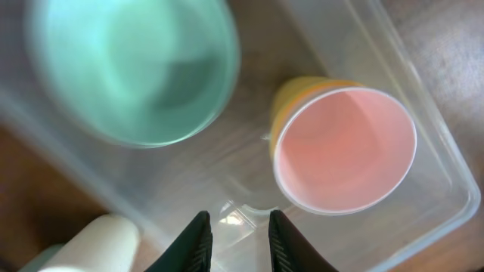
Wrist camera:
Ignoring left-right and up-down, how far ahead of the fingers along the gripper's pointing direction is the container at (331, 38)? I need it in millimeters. 165
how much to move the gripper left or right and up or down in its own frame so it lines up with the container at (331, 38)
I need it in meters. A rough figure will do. right 0.08, up 0.06
